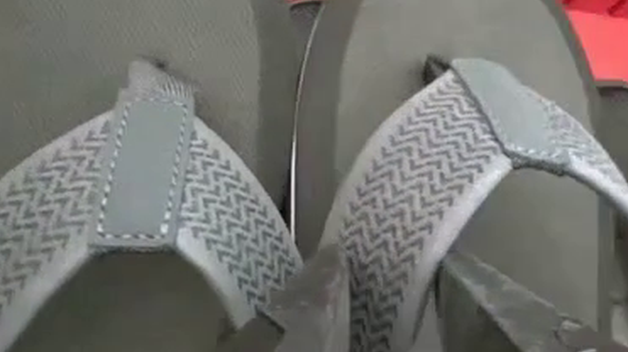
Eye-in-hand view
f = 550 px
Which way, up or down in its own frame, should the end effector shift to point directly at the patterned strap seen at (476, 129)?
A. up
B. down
A
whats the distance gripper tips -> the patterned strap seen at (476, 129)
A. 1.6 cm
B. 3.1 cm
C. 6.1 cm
B
